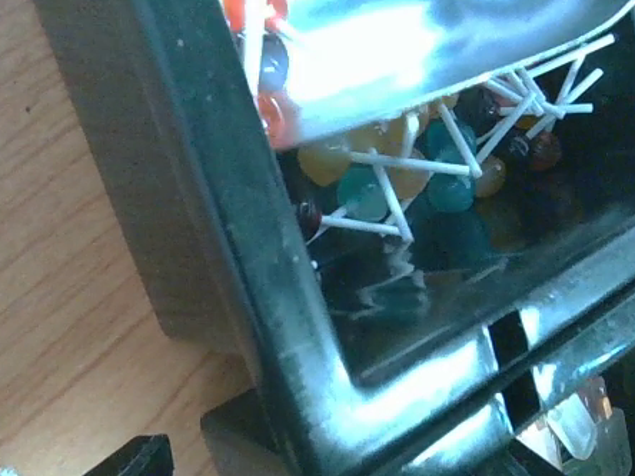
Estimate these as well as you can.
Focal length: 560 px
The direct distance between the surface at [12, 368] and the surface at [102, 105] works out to 5.8 cm.
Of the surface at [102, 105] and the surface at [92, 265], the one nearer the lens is the surface at [102, 105].
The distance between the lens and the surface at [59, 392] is 11.8 cm.
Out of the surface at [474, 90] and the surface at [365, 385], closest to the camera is the surface at [365, 385].
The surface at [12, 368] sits 11.4 cm from the camera.
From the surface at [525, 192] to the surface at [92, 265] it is 11.2 cm.
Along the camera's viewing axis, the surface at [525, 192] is 15.3 cm out.
